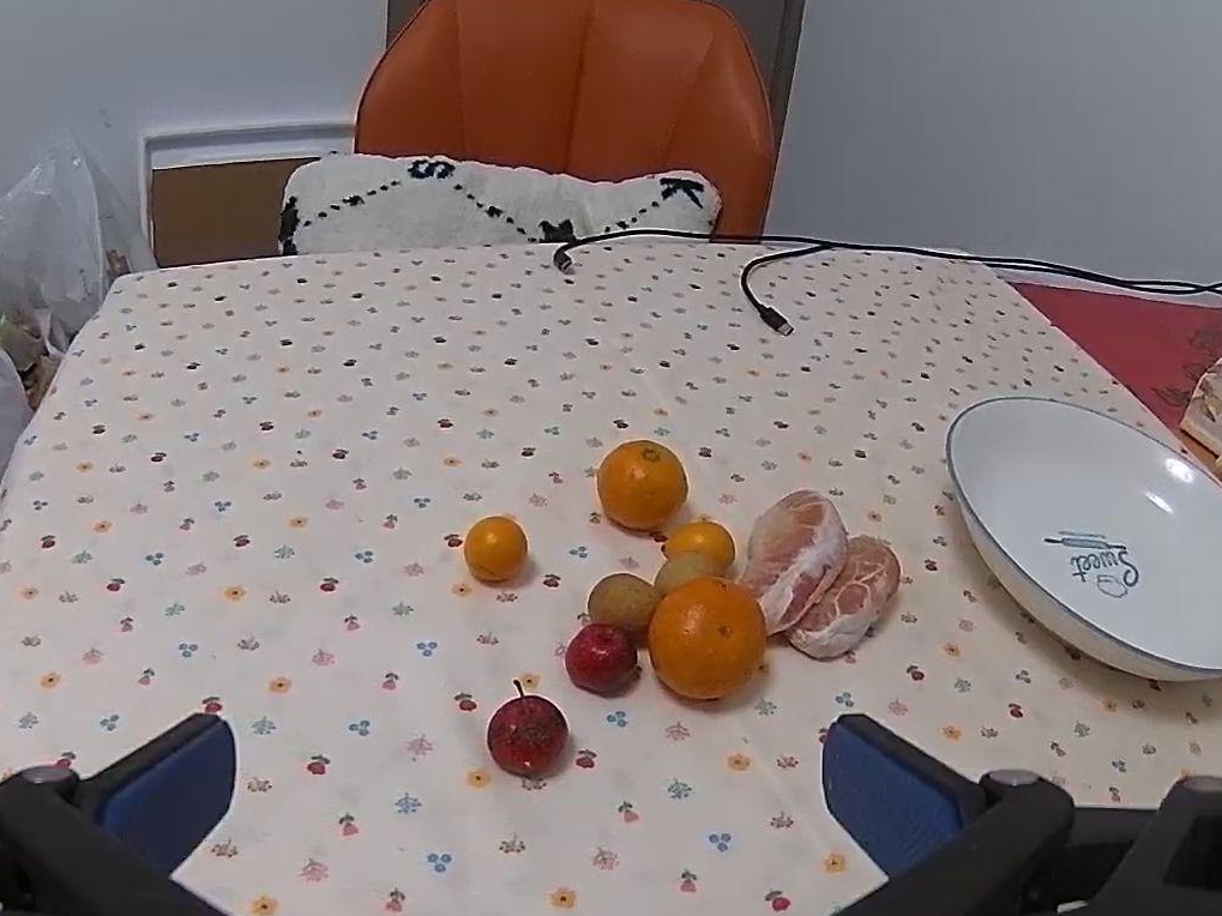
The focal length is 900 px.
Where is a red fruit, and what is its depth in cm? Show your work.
Pixel: (599, 660)
Edge pixels: (575, 686), (627, 634)
Apparent span = sqrt((627 - 575)**2 + (686 - 634)**2) = 74 px
Real span ~ 2.6 cm
Distance from the camera = focal length * real span / apparent span = 900 * 2.6 / 74 = 31.6 cm
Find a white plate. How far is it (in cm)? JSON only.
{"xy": [1112, 535], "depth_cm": 40.8}
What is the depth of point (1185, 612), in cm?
36.1
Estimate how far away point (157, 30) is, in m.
1.430
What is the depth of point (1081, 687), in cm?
32.9
